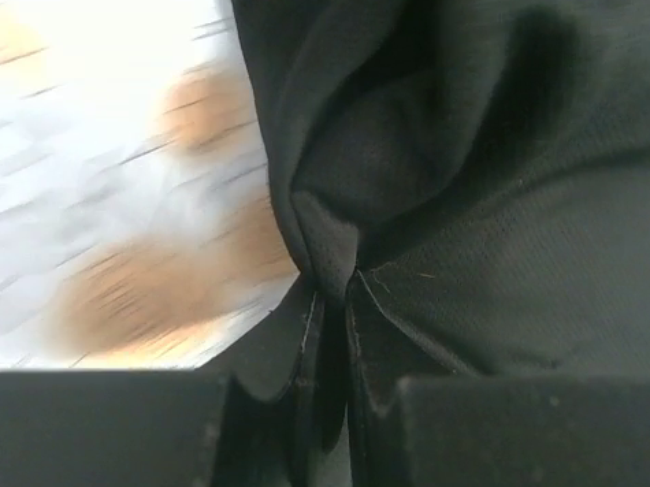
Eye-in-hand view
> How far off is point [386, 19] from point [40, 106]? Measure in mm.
About 73 mm
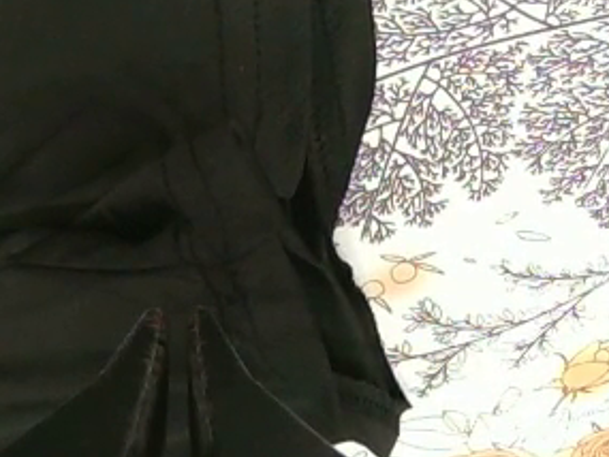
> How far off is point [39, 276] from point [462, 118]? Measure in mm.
About 104 mm
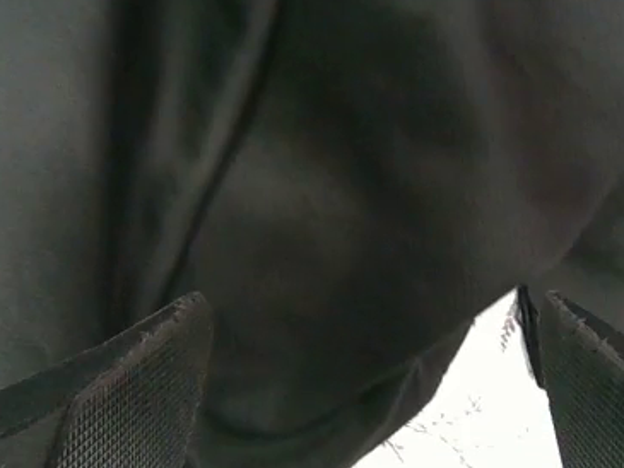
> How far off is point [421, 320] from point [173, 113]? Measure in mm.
About 89 mm
